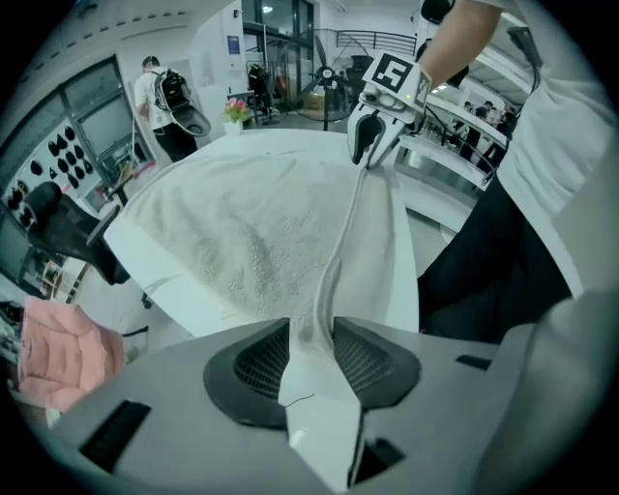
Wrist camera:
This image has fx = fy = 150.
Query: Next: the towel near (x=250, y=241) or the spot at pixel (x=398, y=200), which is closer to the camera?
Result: The towel near (x=250, y=241)
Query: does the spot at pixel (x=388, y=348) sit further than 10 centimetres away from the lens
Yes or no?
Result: No
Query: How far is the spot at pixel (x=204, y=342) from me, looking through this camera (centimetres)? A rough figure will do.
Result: 6 centimetres
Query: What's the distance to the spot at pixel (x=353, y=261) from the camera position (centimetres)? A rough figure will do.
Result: 16 centimetres
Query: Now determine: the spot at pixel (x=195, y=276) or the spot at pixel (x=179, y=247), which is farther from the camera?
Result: The spot at pixel (x=179, y=247)
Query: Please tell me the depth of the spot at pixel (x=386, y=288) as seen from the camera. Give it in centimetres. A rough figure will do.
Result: 14 centimetres
